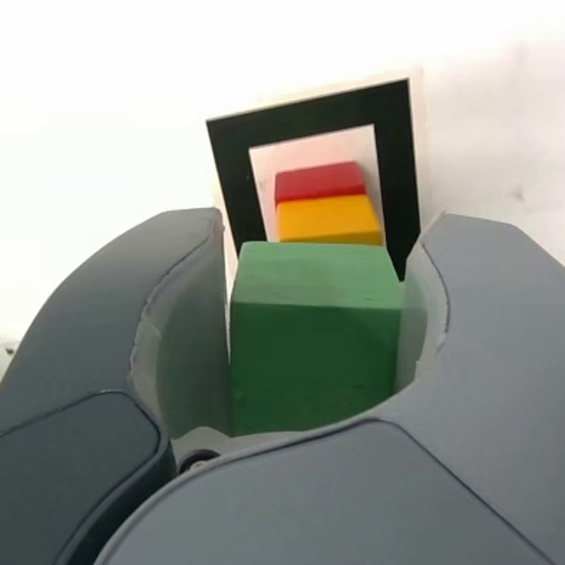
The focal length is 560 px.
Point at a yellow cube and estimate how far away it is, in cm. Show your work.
Position in the image: (331, 220)
Edges: (277, 220), (377, 220)
Size in pixels = 377 - 277 = 100 px
Real size ≈ 4.2 cm
Depth = focal length · real size / size in pixels = 560 · 4.2 / 100 = 23.5 cm
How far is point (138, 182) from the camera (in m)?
0.293
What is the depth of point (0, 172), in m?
0.297
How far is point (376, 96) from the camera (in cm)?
26.3
